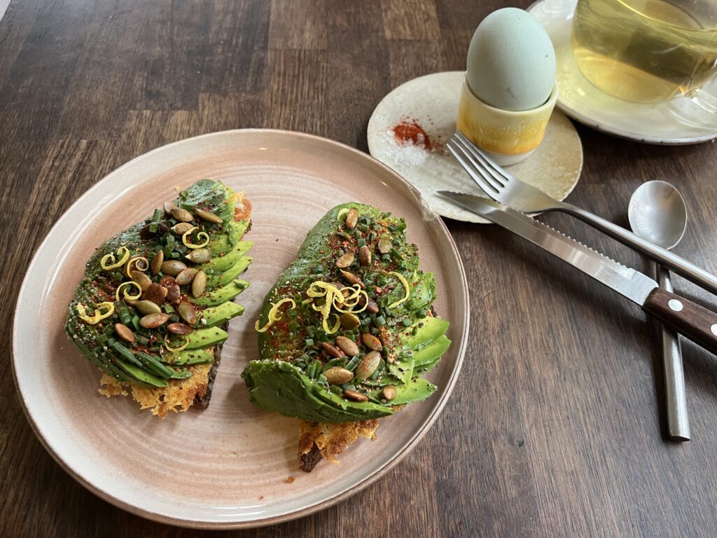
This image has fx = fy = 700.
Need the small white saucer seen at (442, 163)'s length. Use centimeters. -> 13.8
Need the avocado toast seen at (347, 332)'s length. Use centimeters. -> 12.8
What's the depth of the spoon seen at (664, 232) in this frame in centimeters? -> 42.0
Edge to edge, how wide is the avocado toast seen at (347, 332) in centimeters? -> 8.8
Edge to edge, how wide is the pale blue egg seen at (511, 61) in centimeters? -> 4.9
